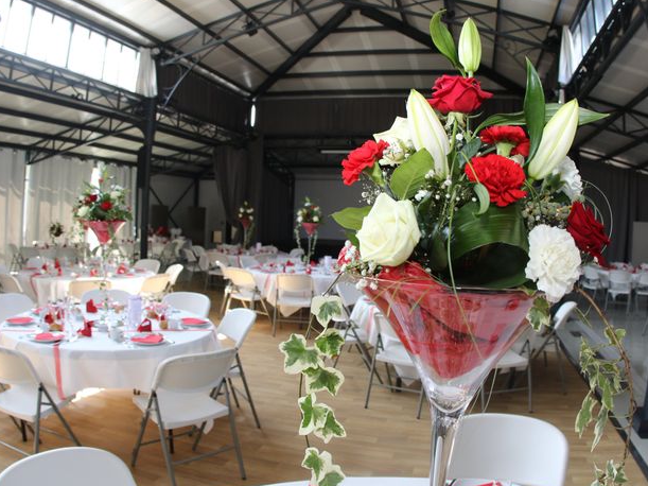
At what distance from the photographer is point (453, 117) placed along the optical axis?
0.92 m

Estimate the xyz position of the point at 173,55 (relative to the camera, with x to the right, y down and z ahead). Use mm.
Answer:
(-2915, -3625, 10445)

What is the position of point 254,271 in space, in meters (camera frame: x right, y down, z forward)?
(-1.00, 0.40, 7.70)

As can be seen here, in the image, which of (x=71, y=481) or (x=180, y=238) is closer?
(x=71, y=481)

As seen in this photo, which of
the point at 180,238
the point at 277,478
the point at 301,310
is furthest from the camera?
the point at 180,238

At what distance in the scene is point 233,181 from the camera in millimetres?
13976

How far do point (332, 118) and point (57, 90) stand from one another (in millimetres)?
6352

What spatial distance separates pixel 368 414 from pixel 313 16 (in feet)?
29.1

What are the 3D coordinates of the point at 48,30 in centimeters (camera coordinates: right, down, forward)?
(-416, -321, 815)

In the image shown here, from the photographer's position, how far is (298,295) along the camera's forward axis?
7.27 m

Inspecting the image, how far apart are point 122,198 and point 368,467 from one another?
11.3 ft

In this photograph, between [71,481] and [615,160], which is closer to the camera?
[71,481]

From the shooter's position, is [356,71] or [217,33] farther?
[356,71]

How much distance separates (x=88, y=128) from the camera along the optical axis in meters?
11.5

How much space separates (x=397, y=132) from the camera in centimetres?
96

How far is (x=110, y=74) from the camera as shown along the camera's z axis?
964 centimetres

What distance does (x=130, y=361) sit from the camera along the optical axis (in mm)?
3286

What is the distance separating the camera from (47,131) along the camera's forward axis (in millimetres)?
11896

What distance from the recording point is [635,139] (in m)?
10.8

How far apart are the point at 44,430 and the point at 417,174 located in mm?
3707

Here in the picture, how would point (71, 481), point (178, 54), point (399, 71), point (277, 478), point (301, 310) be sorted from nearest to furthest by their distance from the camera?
point (71, 481), point (277, 478), point (301, 310), point (178, 54), point (399, 71)

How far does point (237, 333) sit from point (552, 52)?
7.13 metres

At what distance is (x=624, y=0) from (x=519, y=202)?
5.77 meters
